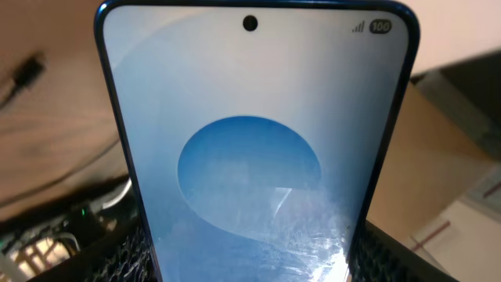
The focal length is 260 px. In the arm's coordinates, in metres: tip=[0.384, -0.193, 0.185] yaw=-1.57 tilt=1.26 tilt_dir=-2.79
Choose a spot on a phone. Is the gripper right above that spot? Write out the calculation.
Phone: at (258, 149)
Spot straight below the gripper: (249, 231)
Error right in the image ≈ 0.025 m
Error up in the image ≈ 0.018 m
Image right, in the arm's axes = (cos(yaw), sin(yaw)) = (cos(-1.57), sin(-1.57)) = (0.001, -1.000)
Image up, in the arm's axes = (-sin(yaw), cos(yaw)) = (1.000, 0.001)
Move = error right · image right + error up · image up = 0.025 · (0.001, -1.000) + 0.018 · (1.000, 0.001) = (0.018, -0.025) m
Goal = tip + move = (0.384, -0.193) + (0.018, -0.025) = (0.402, -0.218) m
Length of the move = √(0.018² + (-0.025)²) = 0.031 m
Lined up (within 0.02 m)? 0.031 ≥ 0.02, so no
